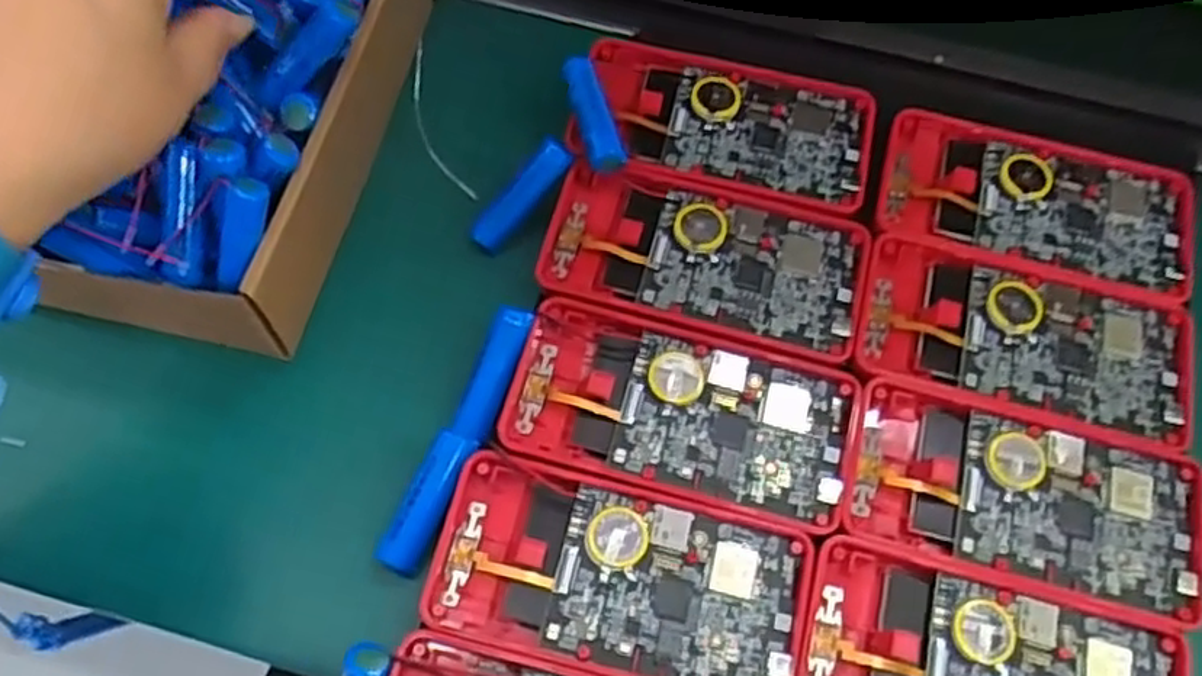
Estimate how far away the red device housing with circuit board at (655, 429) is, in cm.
33.3
